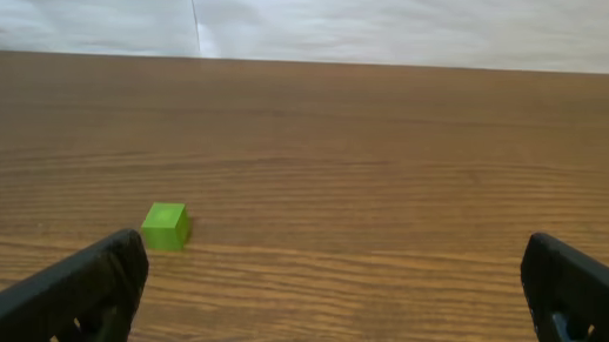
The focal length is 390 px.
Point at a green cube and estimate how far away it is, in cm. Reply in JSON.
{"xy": [165, 229], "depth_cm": 29.5}
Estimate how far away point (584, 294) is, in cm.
7.5
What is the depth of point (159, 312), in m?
0.261
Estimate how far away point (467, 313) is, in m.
0.267
